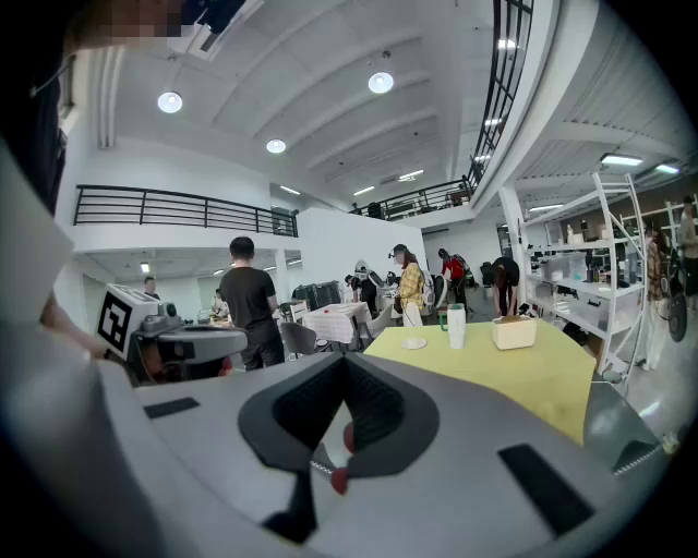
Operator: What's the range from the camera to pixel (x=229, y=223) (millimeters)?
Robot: 3902 mm
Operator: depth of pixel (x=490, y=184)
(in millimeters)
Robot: 2572 mm
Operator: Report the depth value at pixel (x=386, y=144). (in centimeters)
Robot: 563.8 cm
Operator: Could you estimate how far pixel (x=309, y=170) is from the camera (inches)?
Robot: 266.0 in
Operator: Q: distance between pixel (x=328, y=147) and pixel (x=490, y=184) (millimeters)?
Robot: 5749 mm
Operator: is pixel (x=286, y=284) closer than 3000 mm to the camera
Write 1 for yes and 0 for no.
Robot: 0
